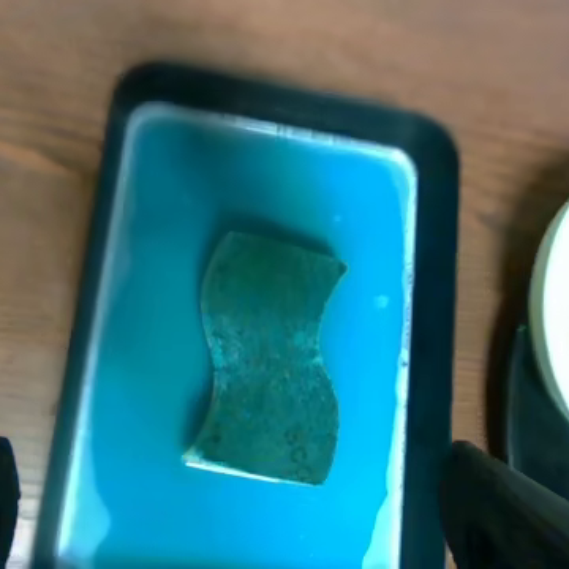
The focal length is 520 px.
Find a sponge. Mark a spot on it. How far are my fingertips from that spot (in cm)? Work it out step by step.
Where the fingertips would meet: pixel (222, 467), depth ≈ 9.5 cm
Sponge: pixel (267, 433), depth ≈ 24.7 cm
Forward = object depth − fingertip depth = 24.7 − 9.5 = 15.2 cm
Right of the fingertips ≈ 2.0 cm
Down from the fingertips ≈ 3.8 cm
Distance = √(forward² + right² + down²) = √(15.2² + 2.0² + 3.8²) = 15.8 cm
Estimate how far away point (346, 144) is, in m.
0.303
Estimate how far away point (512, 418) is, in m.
0.287
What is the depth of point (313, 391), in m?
0.255
